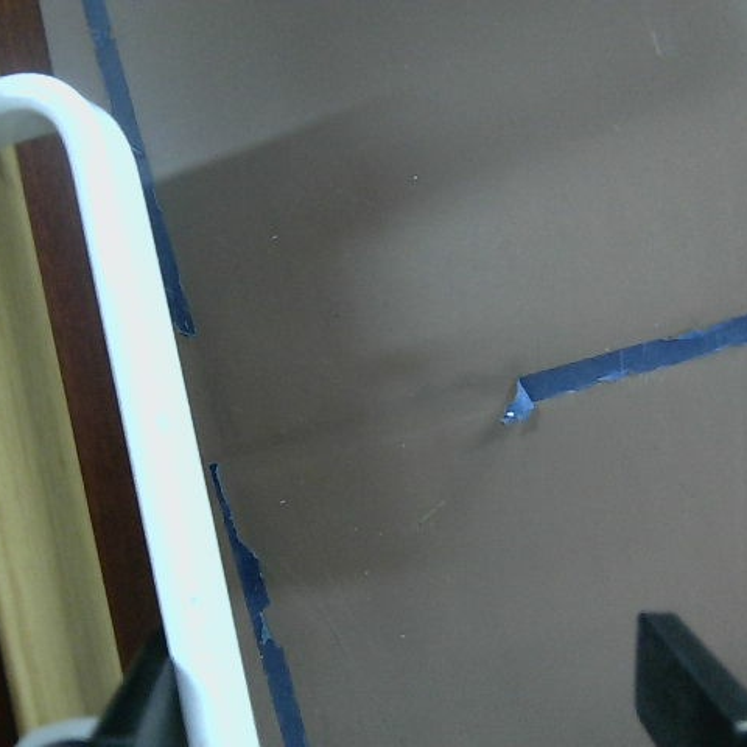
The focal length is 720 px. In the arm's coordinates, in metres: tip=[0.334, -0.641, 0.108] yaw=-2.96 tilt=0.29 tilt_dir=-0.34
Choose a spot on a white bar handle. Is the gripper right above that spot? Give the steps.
White bar handle: pixel (0, 112)
Going straight down, the gripper lands at: (466, 546)
Gap right in the image ≈ -0.076 m
Gap up in the image ≈ 0.114 m
Image right, in the arm's axes = (cos(yaw), sin(yaw)) = (cos(-2.96), sin(-2.96)) = (-0.984, -0.181)
Image up, in the arm's axes = (-sin(yaw), cos(yaw)) = (0.181, -0.984)
Move = gap right × image right + gap up × image up = -0.076 × (-0.984, -0.181) + 0.114 × (0.181, -0.984) = (0.095, -0.098) m
Target = tip + move = (0.334, -0.641) + (0.095, -0.098) = (0.429, -0.739) m
Length of the move = √(0.095² + (-0.098)²) = 0.136 m
Lined up (within 0.02 m)? 0.136 ≥ 0.02, so no
